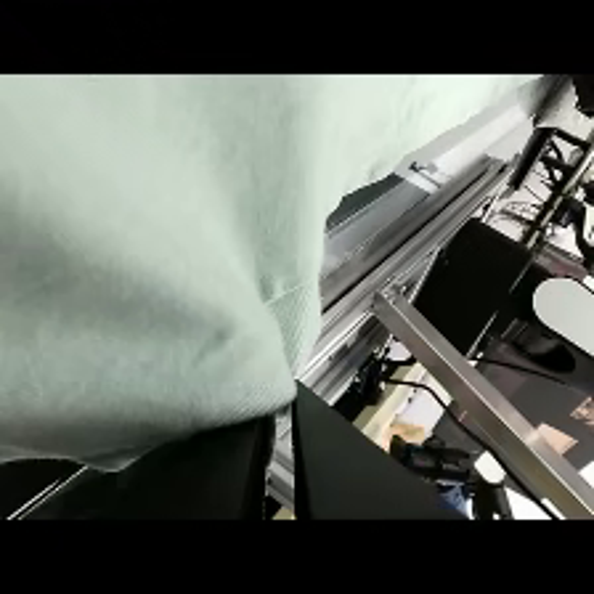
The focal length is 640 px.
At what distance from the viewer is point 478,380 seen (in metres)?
0.438

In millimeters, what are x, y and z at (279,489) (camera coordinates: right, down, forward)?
(2, 97, 339)

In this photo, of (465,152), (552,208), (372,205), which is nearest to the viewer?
(372,205)

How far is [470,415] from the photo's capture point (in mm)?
423

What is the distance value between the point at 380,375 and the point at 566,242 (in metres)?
2.757

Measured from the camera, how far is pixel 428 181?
48.6cm

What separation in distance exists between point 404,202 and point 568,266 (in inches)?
112.24

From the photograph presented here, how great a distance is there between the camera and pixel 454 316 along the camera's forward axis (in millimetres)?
611

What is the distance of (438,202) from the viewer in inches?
22.13

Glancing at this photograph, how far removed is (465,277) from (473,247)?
0.029 metres

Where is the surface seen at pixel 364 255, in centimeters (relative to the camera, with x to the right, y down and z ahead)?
(6.3, -3.7, 45.8)

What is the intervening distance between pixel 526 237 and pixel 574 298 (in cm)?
242.3

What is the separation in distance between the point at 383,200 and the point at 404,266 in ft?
0.390

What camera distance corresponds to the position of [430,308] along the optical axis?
0.624 metres

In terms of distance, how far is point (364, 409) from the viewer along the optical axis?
0.756m

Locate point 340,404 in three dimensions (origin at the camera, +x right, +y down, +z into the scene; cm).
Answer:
(6.5, 9.9, 65.2)

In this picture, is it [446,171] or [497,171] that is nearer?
[446,171]

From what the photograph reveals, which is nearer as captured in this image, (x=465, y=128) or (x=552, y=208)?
(x=465, y=128)

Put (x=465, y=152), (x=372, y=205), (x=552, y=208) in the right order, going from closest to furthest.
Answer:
(x=372, y=205)
(x=465, y=152)
(x=552, y=208)

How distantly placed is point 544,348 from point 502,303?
5.9 cm

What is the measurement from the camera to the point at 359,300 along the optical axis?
1.536ft

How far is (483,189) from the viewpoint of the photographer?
668 millimetres

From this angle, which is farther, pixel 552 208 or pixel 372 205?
pixel 552 208
